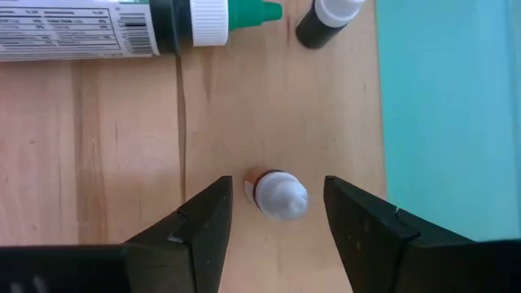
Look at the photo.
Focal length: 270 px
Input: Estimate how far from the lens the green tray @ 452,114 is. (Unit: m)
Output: Approximately 0.155 metres
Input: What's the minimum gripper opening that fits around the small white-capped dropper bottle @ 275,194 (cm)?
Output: Approximately 2.0 centimetres
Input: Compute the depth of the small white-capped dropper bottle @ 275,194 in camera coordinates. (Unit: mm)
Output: Approximately 103 millimetres
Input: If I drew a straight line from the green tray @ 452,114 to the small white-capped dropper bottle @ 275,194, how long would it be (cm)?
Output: Approximately 12.6 centimetres
